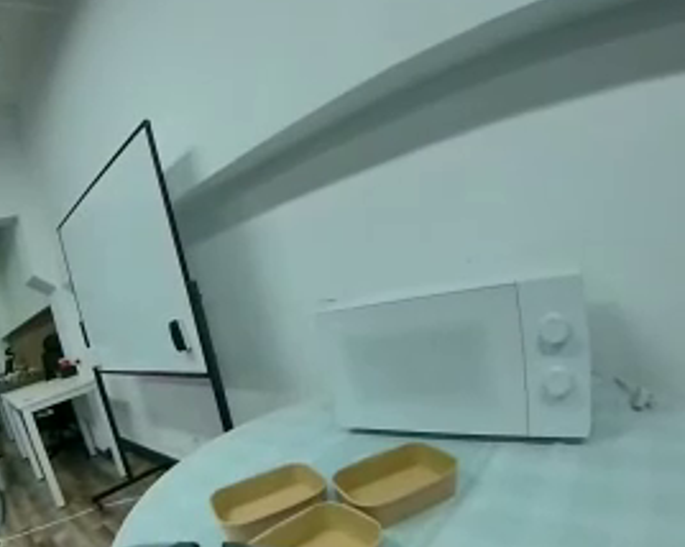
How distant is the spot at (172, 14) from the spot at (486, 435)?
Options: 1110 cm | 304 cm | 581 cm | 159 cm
159 cm

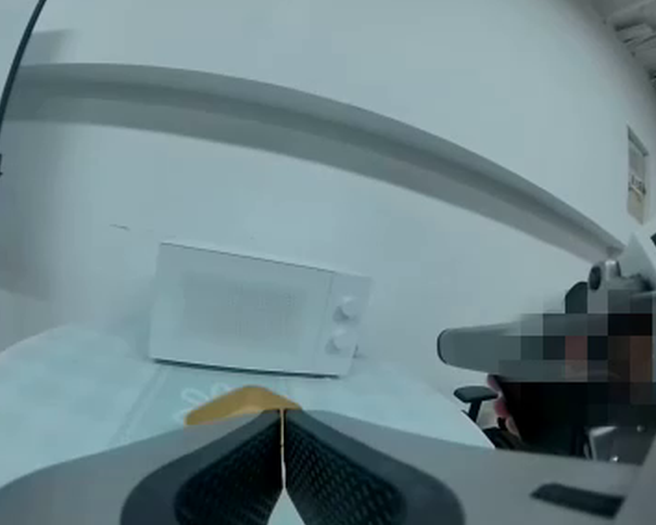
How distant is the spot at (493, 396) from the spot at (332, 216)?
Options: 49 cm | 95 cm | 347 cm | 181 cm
95 cm

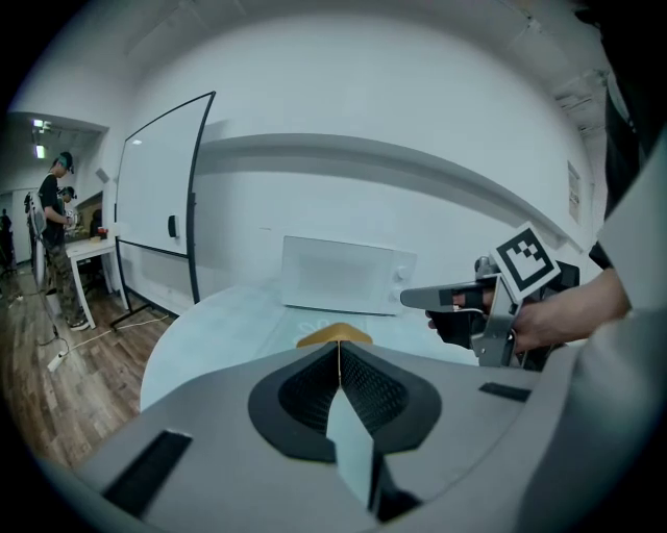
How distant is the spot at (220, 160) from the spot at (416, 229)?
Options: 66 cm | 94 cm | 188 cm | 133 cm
133 cm

